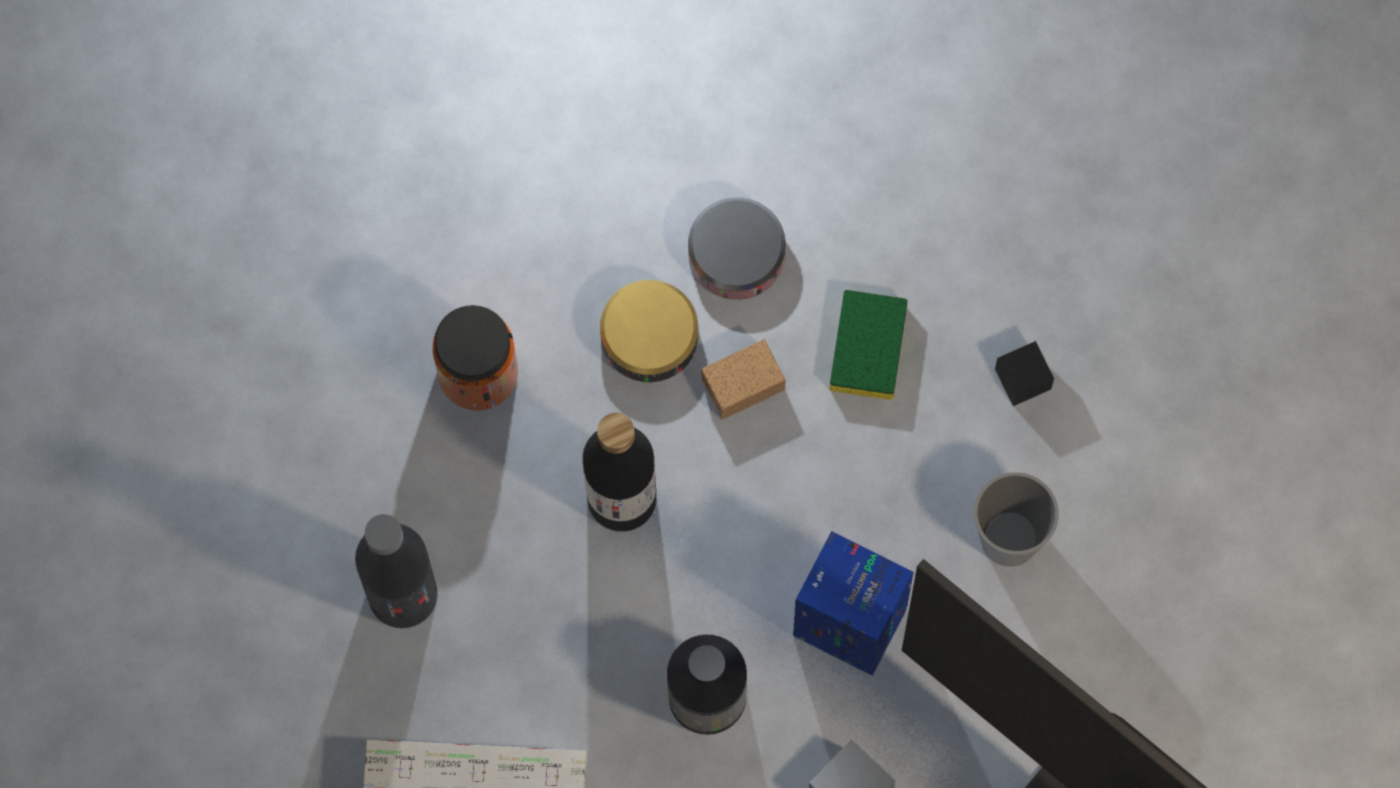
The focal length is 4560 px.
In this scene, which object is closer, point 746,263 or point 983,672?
point 983,672

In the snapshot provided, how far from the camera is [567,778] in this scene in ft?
12.531

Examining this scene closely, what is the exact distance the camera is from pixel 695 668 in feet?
12.275

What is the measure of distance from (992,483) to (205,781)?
712 millimetres

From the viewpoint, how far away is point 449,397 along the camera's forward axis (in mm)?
3931

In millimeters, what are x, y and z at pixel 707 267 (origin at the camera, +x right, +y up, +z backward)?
(6, 109, -3939)

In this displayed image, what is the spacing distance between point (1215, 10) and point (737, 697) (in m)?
0.772

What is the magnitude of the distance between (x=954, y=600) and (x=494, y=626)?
53.8 cm

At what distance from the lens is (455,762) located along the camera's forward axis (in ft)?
12.544

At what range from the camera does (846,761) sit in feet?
12.498

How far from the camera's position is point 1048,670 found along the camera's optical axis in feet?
11.421

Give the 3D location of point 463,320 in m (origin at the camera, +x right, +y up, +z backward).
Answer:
(-0.200, 0.062, -3.855)

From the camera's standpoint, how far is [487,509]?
3920 millimetres

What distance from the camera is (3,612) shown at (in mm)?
3899

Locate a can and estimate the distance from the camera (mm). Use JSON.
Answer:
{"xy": [736, 248], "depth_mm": 3943}

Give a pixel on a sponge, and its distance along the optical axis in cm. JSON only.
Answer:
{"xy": [868, 344], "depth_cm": 393.1}

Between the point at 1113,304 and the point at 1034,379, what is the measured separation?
11.3 cm

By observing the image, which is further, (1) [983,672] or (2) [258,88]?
(2) [258,88]
